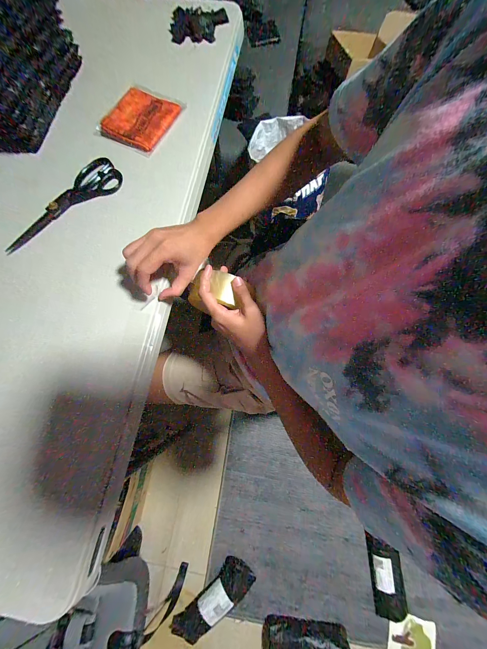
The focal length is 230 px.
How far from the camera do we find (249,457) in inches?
38.02

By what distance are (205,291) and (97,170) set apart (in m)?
0.332

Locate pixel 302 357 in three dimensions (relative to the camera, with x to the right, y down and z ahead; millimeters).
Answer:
(68, 38, 265)

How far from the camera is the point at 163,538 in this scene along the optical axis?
0.915 meters

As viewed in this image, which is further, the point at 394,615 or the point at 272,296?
the point at 394,615

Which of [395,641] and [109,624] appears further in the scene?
[395,641]

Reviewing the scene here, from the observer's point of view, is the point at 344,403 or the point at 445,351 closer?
the point at 445,351

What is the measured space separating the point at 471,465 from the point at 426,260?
136mm

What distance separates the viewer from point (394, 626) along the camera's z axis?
0.812 meters

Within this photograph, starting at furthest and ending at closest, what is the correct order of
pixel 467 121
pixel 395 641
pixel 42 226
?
pixel 395 641, pixel 42 226, pixel 467 121

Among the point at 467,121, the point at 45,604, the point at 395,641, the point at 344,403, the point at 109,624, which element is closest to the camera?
the point at 467,121

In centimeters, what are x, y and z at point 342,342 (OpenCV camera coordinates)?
(9.4, 1.7, 21.6)

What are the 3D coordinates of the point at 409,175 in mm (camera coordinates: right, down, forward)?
(121, -109, 166)

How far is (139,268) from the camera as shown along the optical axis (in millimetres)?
319

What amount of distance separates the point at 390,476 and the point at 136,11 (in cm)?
97.2

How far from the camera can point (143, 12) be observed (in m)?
0.516

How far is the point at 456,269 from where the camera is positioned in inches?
5.75

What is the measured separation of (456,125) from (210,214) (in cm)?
29.6

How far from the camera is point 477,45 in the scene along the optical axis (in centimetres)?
14.1

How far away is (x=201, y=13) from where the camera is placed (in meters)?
0.537

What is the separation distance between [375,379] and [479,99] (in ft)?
0.633

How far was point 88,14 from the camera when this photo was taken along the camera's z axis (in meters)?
0.498

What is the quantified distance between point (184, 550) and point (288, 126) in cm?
167.9
